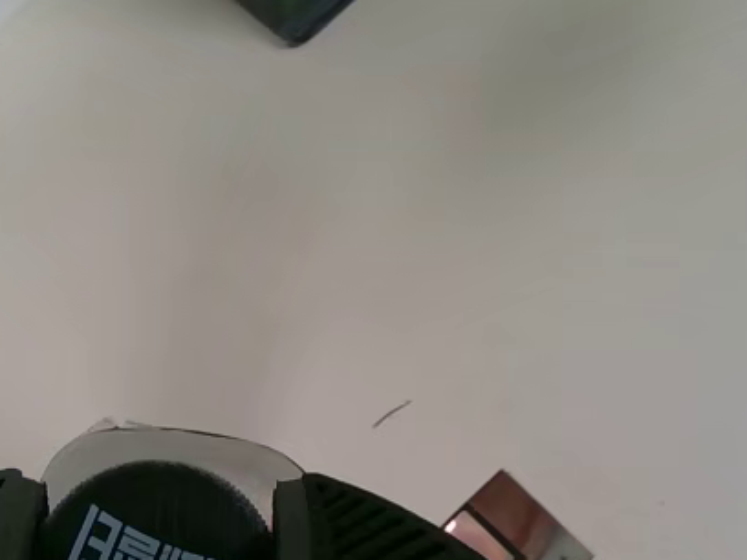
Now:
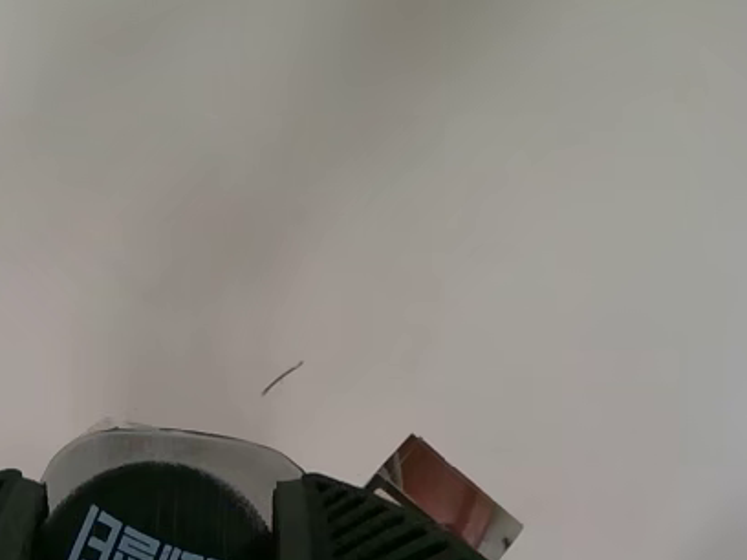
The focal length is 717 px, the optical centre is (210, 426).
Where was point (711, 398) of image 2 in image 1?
out of view
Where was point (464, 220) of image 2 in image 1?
[557, 283]
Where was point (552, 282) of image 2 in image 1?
[633, 343]
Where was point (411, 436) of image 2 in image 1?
[500, 471]
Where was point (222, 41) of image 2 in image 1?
[351, 112]
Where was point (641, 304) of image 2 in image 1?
[714, 367]
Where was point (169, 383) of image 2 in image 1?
[292, 411]
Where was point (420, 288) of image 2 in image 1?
[514, 341]
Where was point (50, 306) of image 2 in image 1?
[194, 338]
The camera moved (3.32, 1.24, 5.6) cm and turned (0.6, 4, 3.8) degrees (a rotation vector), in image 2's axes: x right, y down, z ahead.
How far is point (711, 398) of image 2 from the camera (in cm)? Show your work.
In image 1: out of view, so can't triangulate
Depth ≈ 30.5 cm
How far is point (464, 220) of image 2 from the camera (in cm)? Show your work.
In image 1: (557, 283)
Lens distortion: small
With the camera's turn undone = (557, 283) rotated by (-0.6, -4, -3.8) degrees = (487, 275)
Shift in y = 275 - 220 = 55 px
Pixels from centre = 275 - 426 = -151 px
Depth = (focal length × move down - pixels from centre × move ahead) / shift = (717 × 1.24 - (-151) × 5.6) / 55 = (889.08 - (-845.6)) / 55 = 1734.68 / 55 = 31.5 cm
